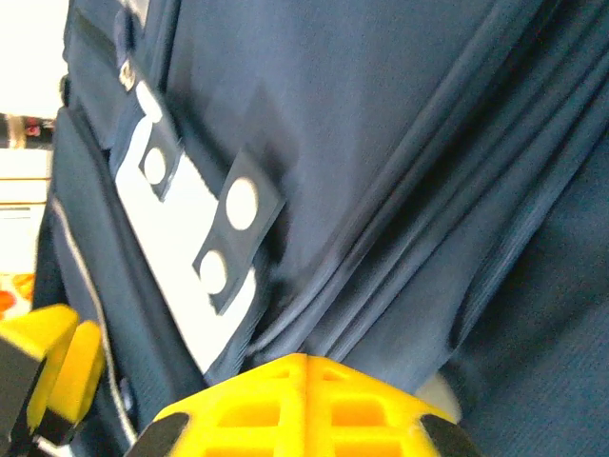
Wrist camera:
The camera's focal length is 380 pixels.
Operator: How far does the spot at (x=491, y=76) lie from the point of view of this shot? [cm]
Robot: about 7.6cm
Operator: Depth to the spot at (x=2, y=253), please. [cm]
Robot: about 71.6cm
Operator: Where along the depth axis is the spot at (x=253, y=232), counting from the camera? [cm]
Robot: about 11.6cm
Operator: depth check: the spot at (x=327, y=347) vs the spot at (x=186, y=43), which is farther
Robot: the spot at (x=186, y=43)
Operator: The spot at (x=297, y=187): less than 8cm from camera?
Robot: no
